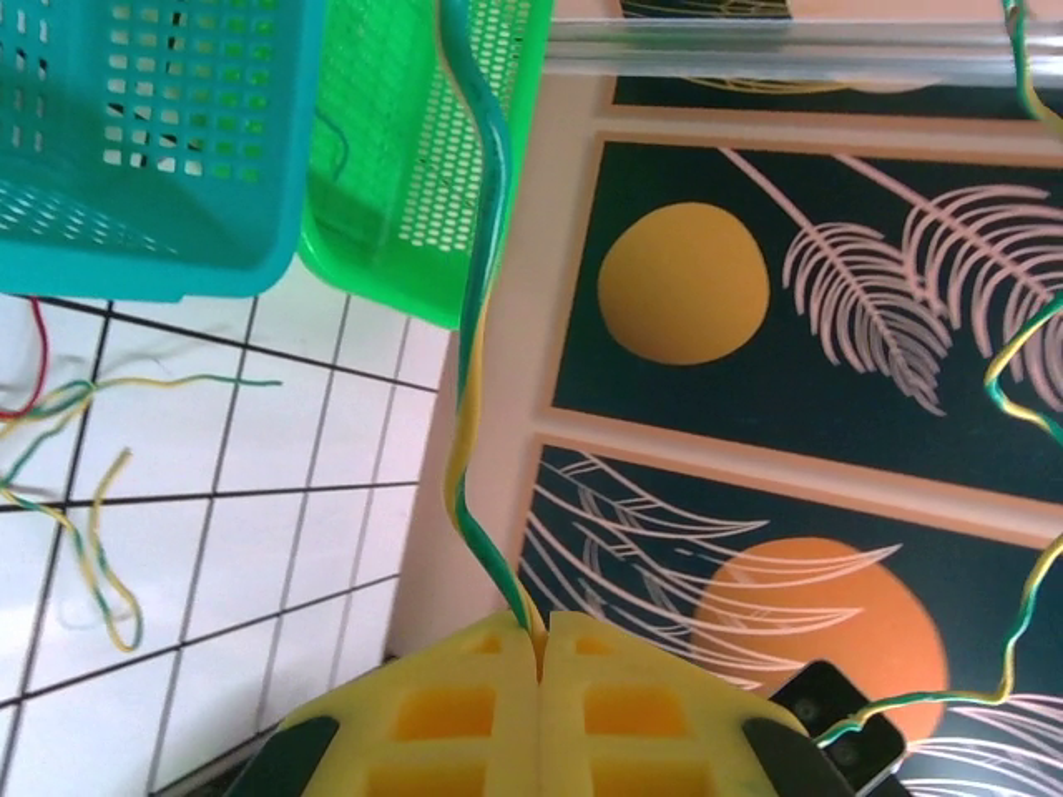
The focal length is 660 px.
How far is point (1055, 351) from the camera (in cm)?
59.2
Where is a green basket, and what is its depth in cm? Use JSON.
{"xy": [389, 216], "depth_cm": 54.3}
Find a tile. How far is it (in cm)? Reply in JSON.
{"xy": [253, 530], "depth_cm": 47.1}
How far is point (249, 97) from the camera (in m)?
0.290
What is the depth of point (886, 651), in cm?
61.2
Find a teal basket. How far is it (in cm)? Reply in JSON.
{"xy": [156, 117], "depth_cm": 29.5}
